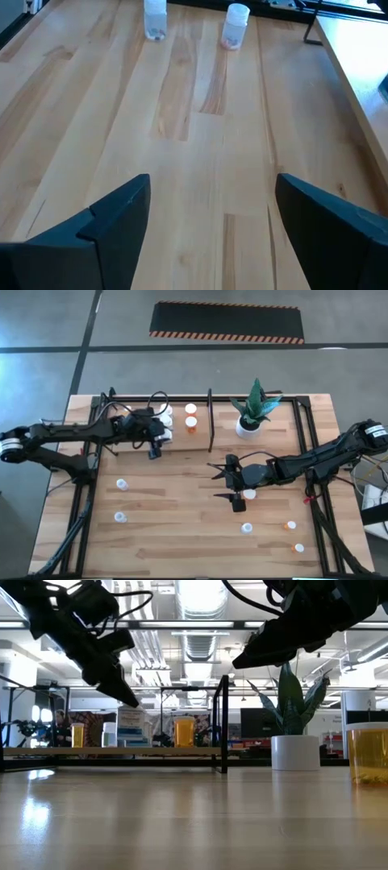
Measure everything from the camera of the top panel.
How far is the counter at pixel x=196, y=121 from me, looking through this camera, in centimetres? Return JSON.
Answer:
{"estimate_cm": 31.9}
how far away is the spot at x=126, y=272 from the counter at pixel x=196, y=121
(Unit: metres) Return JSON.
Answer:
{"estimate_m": 0.249}
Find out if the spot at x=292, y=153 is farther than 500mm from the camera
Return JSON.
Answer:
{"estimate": false}
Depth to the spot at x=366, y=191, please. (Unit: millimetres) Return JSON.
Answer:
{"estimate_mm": 277}
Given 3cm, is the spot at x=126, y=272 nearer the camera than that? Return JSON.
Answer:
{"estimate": false}
